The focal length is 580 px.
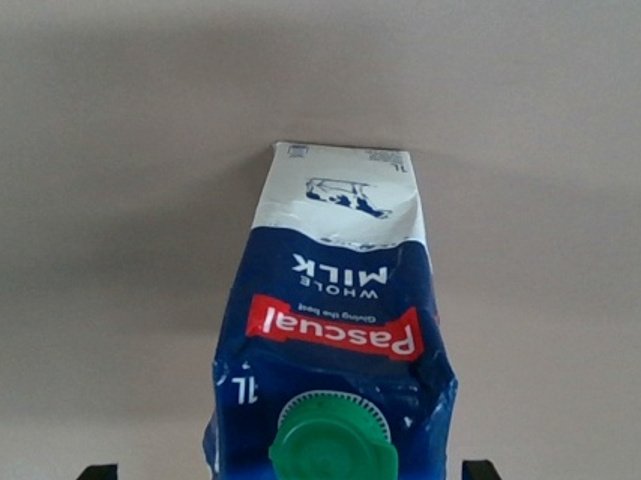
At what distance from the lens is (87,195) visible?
13.42 inches

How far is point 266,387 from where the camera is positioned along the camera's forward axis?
0.159 m

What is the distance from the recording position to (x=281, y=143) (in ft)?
1.067

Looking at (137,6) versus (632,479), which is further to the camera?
(632,479)

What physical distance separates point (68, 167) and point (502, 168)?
0.811ft

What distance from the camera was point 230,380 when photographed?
0.161 metres

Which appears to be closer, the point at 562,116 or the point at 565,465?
the point at 562,116

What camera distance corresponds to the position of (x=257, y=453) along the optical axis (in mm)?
160

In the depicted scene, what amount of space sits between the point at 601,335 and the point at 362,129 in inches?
8.28

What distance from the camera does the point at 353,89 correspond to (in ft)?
1.028

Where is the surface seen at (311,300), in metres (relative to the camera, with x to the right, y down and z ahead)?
(-0.003, 0.020, 0.189)

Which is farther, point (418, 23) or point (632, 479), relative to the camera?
point (632, 479)

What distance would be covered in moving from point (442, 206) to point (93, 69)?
206 millimetres

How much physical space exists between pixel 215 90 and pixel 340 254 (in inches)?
5.70

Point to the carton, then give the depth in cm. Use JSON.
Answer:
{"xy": [334, 335], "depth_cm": 17.4}

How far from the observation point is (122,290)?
367 millimetres

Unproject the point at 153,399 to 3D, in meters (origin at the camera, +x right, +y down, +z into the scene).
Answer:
(-0.116, 0.112, 0.403)

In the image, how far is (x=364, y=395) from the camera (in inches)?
6.14
